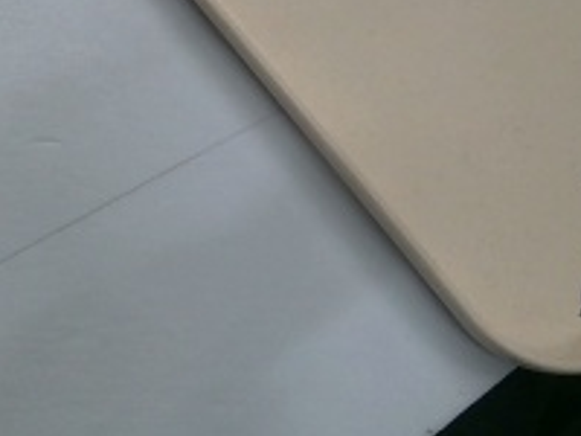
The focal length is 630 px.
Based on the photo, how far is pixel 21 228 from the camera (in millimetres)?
175

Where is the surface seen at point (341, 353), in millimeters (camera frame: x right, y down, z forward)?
(14, 38, 180)

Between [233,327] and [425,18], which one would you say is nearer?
[233,327]

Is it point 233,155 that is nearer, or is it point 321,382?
point 321,382

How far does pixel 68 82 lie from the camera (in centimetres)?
19.8

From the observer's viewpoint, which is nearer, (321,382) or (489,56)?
(321,382)

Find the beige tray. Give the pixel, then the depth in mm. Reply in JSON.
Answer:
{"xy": [521, 109], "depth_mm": 228}

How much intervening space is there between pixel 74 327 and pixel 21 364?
16mm

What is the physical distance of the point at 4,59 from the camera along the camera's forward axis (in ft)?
0.65

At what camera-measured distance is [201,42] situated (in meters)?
0.22

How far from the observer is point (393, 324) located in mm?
187

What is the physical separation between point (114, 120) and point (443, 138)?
0.352 feet

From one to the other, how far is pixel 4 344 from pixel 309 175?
0.10 meters

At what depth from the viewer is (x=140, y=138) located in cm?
19.6

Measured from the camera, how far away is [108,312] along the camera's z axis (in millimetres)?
170

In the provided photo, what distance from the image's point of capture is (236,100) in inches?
8.24

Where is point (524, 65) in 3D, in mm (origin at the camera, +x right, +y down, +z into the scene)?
(83, -55, 236)

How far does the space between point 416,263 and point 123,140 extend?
97 mm
